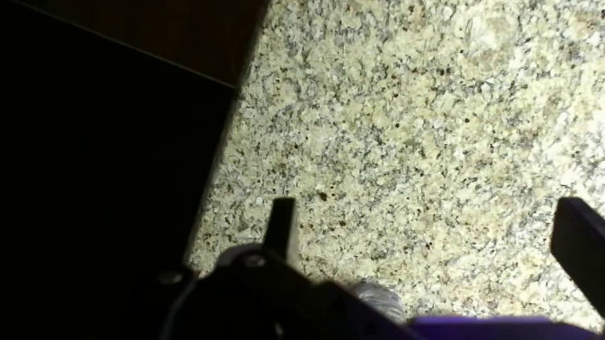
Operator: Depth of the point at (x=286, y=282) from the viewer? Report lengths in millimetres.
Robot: It's about 107 mm away.
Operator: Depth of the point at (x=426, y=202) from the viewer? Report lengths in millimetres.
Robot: It's about 538 mm away.
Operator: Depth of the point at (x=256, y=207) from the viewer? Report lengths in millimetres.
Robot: It's about 571 mm away.
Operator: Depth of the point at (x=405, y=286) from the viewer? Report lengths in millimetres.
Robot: It's about 583 mm away.
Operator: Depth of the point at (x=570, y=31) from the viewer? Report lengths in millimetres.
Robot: It's about 451 mm away.
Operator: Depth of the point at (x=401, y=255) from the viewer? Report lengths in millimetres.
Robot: It's about 568 mm away.
